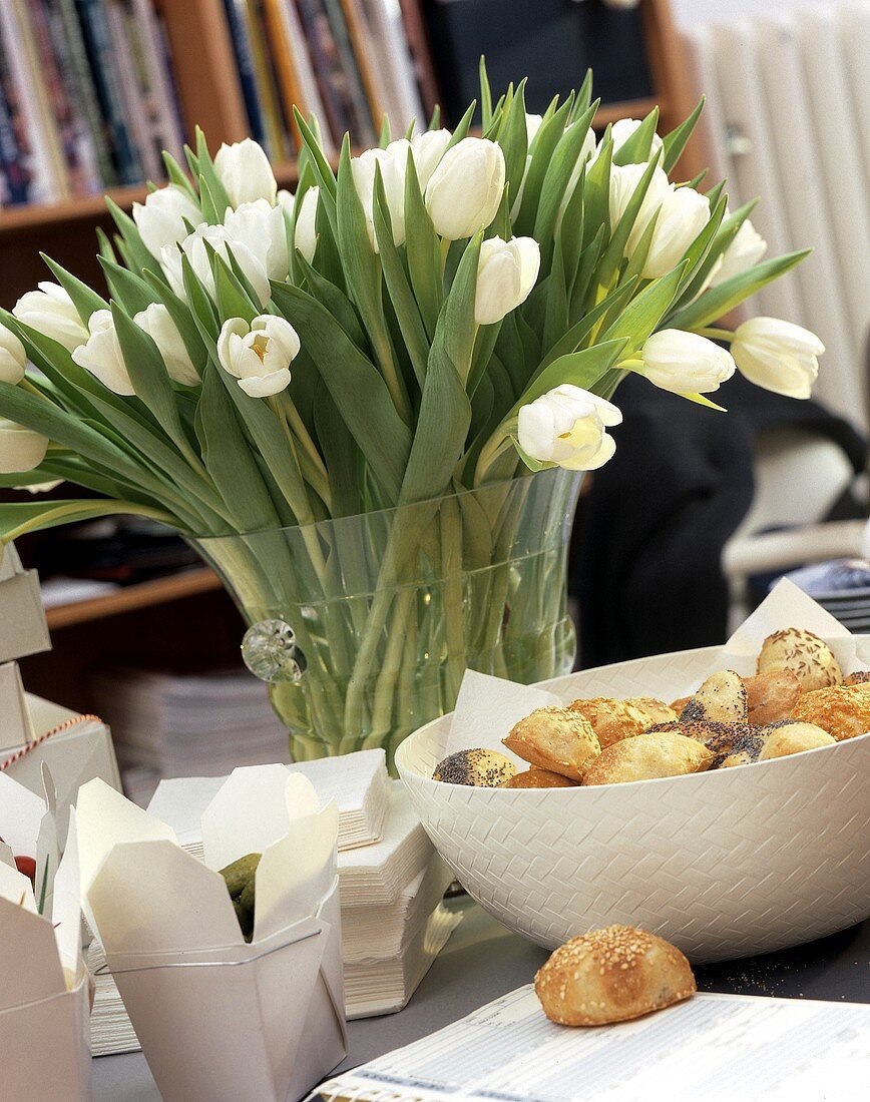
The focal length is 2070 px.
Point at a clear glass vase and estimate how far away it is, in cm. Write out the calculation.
Pixel: (403, 607)
Opposite edges: (247, 660), (564, 554)
Apparent size = sqrt((564 - 247)^2 + (660 - 554)^2) = 334 px
Actual size ≈ 21.2 cm
Distance = focal length * actual size / apparent size = 2070 * 21.2 / 334 = 131.4 cm
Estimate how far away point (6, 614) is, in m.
1.316
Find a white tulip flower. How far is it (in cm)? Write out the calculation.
Pixel: (390, 185)
Opposite edges: (379, 250), (382, 149)
Apparent size = sqrt((382 - 379)^2 + (250 - 149)^2) = 101 px
Actual size ≈ 6.0 cm
Distance = focal length * actual size / apparent size = 2070 * 6.0 / 101 = 123.0 cm
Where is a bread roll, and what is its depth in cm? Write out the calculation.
Pixel: (612, 978)
Opposite edges: (535, 990), (689, 966)
Apparent size = sqrt((689 - 535)^2 + (990 - 966)^2) = 156 px
Actual size ≈ 7.8 cm
Distance = focal length * actual size / apparent size = 2070 * 7.8 / 156 = 103.5 cm
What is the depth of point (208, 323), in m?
1.226
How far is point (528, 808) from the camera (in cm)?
108.0
